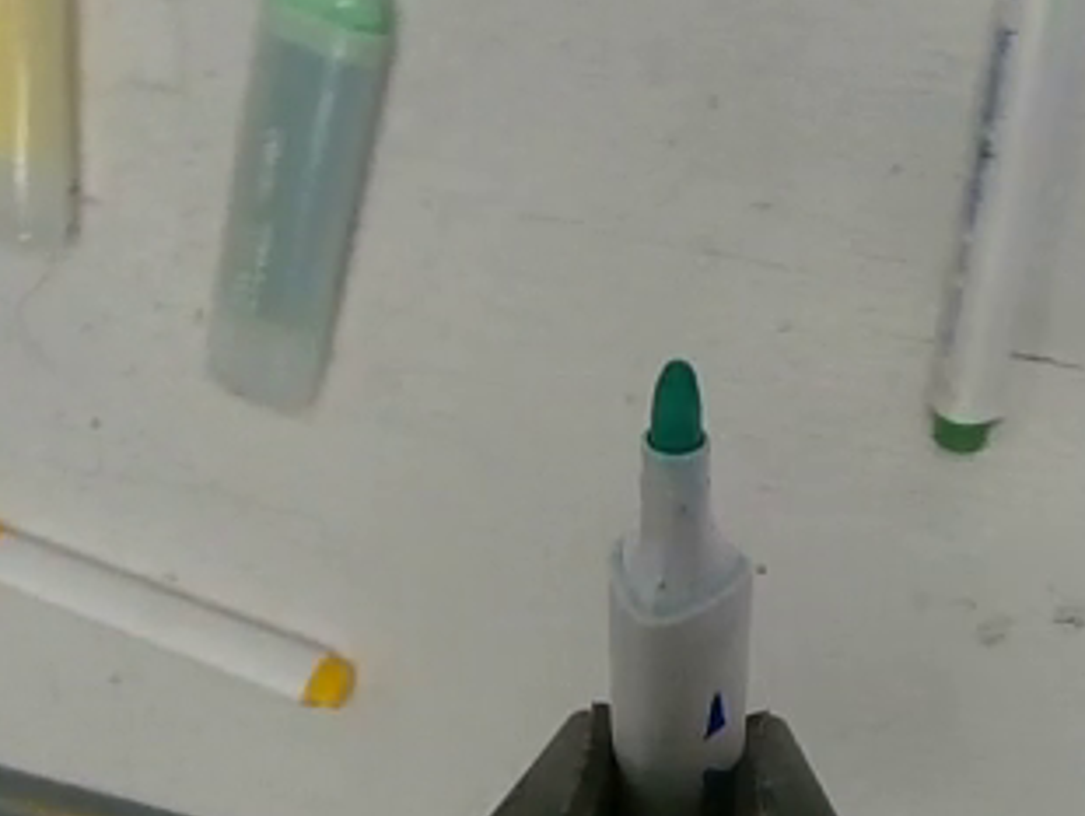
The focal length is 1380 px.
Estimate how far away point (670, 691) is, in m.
0.12
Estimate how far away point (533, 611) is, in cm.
29.9
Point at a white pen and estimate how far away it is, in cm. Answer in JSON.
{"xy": [1030, 85], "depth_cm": 22.5}
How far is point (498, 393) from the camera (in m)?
0.28
